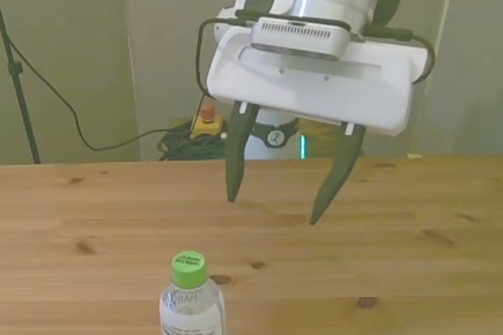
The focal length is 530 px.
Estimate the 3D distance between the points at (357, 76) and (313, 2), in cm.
7.8
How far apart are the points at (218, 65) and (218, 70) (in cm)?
0.5
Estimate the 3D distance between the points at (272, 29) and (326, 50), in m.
0.056
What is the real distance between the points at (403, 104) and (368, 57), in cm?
5.5
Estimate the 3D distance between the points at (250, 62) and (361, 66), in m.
0.107
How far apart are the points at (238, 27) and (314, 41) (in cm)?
8.1
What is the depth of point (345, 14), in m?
0.474
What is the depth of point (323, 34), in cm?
48.6
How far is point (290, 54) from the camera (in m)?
0.511
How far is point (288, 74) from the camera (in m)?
0.507
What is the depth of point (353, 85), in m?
0.479
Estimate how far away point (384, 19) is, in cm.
59.9
